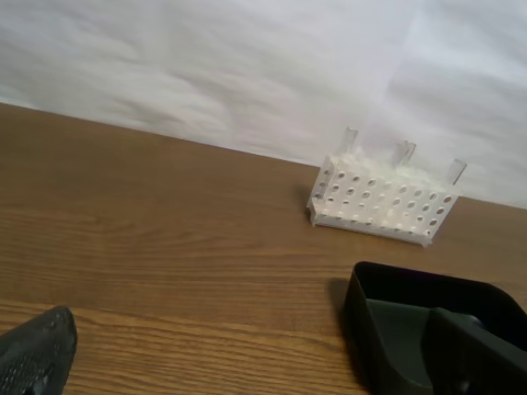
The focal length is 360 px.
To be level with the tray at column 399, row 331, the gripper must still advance 7.4 inches.
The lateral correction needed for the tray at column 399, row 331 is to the right.
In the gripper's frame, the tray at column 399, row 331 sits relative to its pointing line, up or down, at 7.7 inches down.
